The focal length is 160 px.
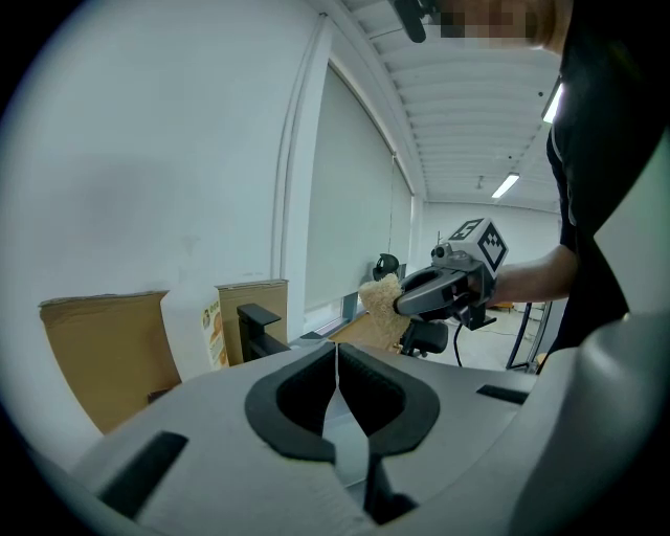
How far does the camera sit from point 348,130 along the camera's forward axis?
108.5 centimetres

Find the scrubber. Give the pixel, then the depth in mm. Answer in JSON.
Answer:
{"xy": [378, 305], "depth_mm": 194}

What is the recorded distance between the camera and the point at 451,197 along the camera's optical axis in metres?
3.589

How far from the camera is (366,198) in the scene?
4.733 feet

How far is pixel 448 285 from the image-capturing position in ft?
0.569

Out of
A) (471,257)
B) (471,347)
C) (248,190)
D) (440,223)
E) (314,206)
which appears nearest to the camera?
(471,257)

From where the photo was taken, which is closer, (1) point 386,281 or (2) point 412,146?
(1) point 386,281

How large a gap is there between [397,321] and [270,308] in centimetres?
35.9

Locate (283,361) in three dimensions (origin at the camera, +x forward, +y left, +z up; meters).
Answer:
(0.075, 0.027, -0.052)

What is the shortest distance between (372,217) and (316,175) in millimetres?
870

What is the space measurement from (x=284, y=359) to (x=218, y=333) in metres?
0.257

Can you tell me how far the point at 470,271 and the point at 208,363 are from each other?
40.9 cm

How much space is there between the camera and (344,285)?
4.046ft

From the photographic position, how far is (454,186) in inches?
122.57

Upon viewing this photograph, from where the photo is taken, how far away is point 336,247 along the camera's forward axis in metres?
1.098

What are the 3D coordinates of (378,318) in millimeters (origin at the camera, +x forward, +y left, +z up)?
(195, -58, -70)

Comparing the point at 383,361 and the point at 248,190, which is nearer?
the point at 383,361

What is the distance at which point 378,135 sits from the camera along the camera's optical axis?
162.1 cm
